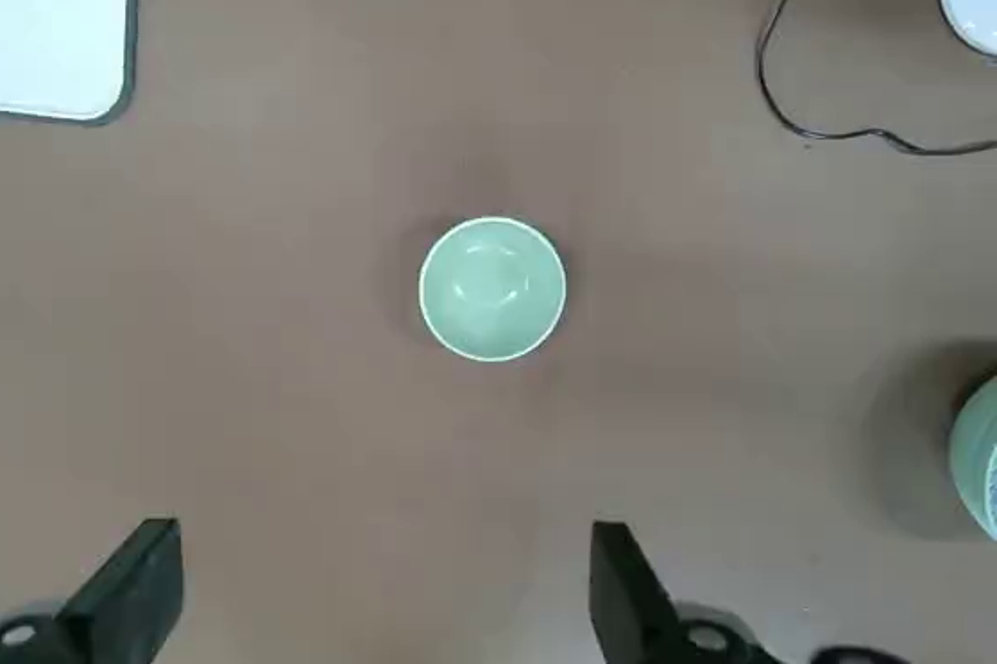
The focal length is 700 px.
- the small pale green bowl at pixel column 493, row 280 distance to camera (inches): 24.0
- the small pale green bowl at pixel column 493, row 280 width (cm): 12.1
